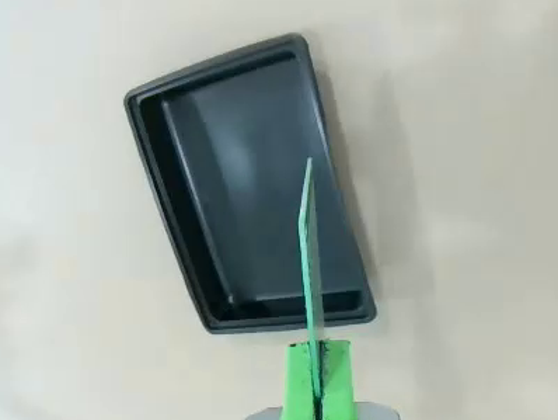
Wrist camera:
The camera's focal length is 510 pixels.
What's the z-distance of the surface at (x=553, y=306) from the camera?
about 30.3 centimetres
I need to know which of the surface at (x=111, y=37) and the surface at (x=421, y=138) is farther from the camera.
the surface at (x=111, y=37)
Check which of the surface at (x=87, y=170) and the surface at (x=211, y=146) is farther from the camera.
the surface at (x=87, y=170)
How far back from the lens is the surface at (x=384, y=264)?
about 34.1 centimetres
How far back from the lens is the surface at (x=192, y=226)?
about 37.4 centimetres
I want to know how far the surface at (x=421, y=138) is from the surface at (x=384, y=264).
about 9.1 centimetres
